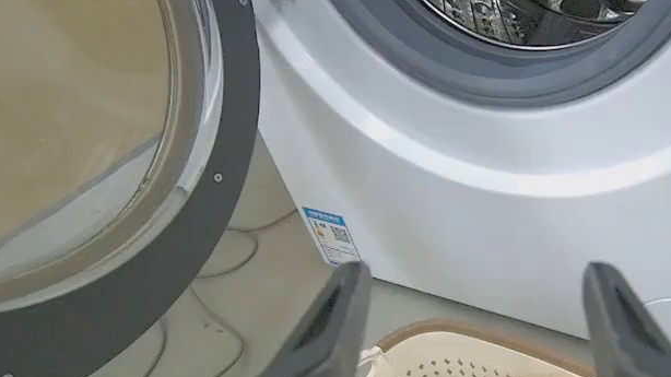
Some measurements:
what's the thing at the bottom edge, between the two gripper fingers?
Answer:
a cream basket with small holes
I'd like the distance from the camera to the surface at (462, 51).
Answer:
48.1 centimeters
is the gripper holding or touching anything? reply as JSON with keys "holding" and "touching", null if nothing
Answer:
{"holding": null, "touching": null}
For this image, is the surface at (526, 354) less than 30 centimeters away from the camera? Reply YES or NO.
Answer:
NO
How far is the cream basket @ (435, 374) from where the picture was taken?
Answer:
51.5 centimeters
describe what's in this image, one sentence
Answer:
A wrist camera view of a white front-loading washing machine with its round door open to the left, a perforated cream basket on the floor below it, and two dark gripper fingers at the bottom.
